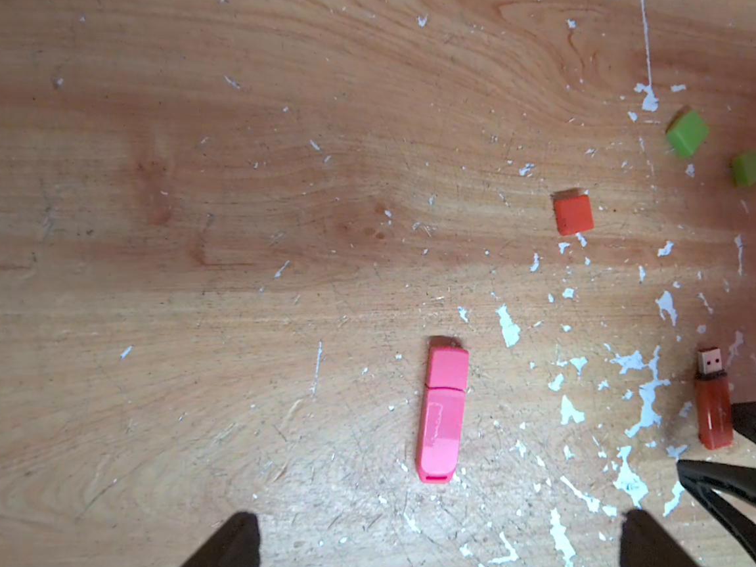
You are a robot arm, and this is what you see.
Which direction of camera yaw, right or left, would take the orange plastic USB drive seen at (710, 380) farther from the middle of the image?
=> left
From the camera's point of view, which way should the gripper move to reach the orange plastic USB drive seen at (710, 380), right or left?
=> right
